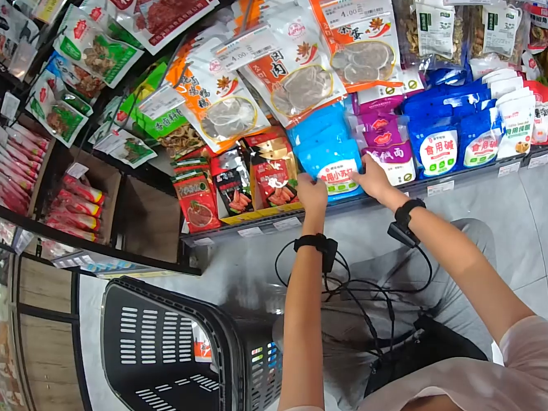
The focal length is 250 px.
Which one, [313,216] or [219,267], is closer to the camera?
[313,216]

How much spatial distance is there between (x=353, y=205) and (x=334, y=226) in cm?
13.0

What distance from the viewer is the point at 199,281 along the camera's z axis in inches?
37.61

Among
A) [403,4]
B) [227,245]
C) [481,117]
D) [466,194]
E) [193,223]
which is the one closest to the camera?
[403,4]

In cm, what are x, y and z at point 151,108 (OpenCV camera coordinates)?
(-20.0, -15.2, 35.2)

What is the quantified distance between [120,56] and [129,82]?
0.23 meters

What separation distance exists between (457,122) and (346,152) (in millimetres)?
279

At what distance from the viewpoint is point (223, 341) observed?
0.38 m

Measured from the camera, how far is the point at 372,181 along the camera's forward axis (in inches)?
18.88

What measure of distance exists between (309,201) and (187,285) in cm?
71.5

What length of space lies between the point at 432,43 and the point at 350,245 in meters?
0.59

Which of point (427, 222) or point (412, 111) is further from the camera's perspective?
point (412, 111)

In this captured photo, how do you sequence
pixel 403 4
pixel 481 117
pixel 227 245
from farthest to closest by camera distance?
pixel 227 245, pixel 481 117, pixel 403 4

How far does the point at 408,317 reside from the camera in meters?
0.50

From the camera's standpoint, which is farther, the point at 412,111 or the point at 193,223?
the point at 193,223

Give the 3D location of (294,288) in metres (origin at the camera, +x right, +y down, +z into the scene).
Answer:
(0.032, 0.134, 0.396)

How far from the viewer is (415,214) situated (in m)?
0.40

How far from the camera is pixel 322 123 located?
0.65m

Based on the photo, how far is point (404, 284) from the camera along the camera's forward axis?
0.51 m

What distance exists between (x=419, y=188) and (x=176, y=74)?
62.9 cm

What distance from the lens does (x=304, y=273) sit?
1.340 ft

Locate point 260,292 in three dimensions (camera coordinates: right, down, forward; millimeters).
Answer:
(-48, 295, 825)

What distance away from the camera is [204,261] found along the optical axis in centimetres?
97.9
